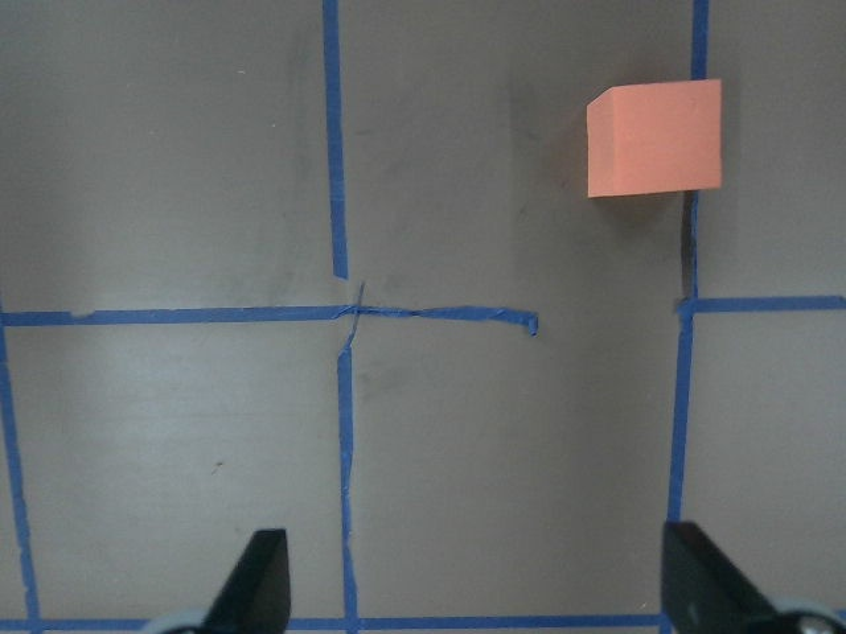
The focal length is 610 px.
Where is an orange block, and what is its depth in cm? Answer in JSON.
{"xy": [653, 132], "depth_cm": 34.6}
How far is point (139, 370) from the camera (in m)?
0.43
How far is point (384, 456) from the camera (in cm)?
44.3
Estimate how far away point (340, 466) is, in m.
0.44
